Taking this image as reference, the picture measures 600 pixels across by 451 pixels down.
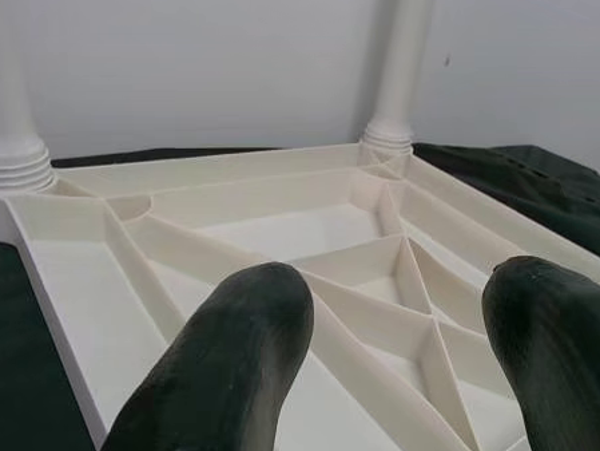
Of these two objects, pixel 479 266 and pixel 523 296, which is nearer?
pixel 523 296

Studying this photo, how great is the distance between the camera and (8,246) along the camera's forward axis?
1.085 feet

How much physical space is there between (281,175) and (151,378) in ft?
1.139

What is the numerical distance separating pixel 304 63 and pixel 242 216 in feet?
0.506

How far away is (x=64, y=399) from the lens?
0.230 m

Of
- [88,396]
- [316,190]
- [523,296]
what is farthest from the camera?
[316,190]

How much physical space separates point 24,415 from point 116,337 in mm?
45

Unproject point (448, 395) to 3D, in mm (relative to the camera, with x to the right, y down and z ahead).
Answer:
(66, 76, 234)

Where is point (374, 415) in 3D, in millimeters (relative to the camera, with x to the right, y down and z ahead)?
(32, 81, 225)

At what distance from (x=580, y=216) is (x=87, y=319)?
0.449 m

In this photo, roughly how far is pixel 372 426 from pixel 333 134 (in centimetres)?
32.6

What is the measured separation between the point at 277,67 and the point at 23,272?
247 millimetres

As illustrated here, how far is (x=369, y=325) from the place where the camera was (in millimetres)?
278

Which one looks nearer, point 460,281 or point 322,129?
point 460,281

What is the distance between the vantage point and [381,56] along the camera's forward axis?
1.613 ft

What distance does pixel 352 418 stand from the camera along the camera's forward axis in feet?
0.734

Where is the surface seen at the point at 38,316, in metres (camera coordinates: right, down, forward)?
(-0.127, 0.045, 0.275)

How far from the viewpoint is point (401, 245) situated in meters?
0.350

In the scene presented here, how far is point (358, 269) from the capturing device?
331mm

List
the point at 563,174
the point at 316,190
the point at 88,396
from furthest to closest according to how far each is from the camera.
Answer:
1. the point at 563,174
2. the point at 316,190
3. the point at 88,396

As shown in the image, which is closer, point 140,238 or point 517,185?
point 140,238

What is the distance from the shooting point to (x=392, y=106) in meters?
0.499

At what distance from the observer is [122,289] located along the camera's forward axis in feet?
0.917
